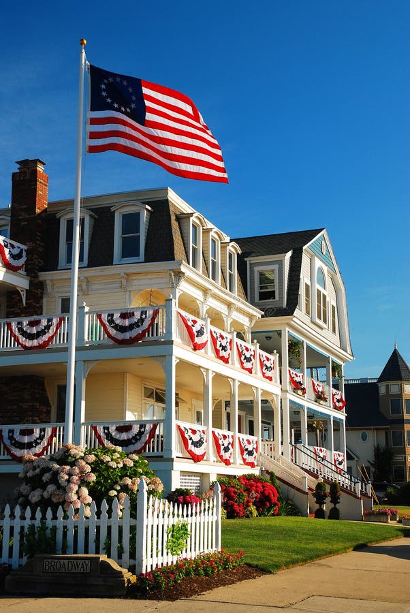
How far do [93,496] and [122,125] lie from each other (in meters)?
8.65

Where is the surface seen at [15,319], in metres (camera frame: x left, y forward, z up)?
(5.75, 23.72, -0.40)

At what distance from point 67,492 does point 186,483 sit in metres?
11.2

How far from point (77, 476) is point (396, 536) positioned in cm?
1227

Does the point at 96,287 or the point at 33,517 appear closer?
the point at 33,517

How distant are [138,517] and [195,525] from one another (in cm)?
185

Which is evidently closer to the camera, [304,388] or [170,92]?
[170,92]

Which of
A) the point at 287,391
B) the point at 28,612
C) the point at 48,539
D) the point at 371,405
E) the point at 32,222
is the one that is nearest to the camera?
the point at 28,612

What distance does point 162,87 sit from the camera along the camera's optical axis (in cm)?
1855

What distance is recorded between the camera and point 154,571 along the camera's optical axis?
11195 millimetres

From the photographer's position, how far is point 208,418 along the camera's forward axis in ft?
79.5

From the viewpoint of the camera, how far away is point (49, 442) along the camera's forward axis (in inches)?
875

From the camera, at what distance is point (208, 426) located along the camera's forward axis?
24094 millimetres

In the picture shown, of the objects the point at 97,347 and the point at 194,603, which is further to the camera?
the point at 97,347

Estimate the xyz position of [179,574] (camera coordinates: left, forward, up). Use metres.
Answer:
(0.37, 11.40, -3.90)

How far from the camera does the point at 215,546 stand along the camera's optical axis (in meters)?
13.5

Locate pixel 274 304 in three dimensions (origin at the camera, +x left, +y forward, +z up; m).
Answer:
(-2.99, 33.53, 0.07)

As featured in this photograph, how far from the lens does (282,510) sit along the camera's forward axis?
2666 cm

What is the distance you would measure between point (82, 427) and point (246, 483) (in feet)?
20.8

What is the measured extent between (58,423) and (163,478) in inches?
159

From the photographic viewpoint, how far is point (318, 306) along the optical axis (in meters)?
37.6

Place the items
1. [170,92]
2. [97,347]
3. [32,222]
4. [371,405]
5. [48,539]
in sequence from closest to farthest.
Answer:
[48,539]
[170,92]
[97,347]
[32,222]
[371,405]

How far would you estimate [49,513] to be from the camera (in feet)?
39.2
